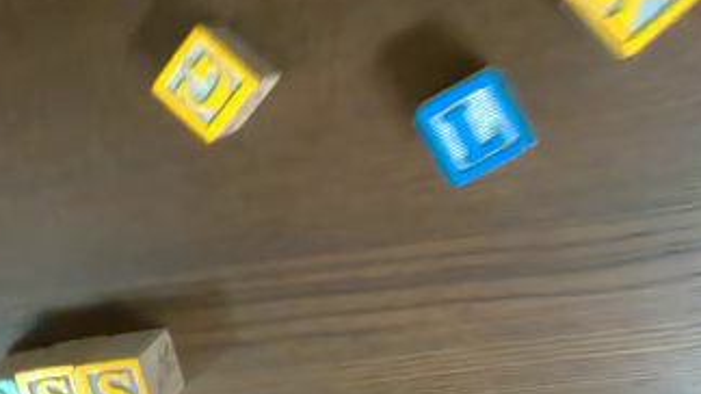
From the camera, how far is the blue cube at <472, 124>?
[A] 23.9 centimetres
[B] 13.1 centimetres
A

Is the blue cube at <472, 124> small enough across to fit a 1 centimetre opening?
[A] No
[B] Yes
A

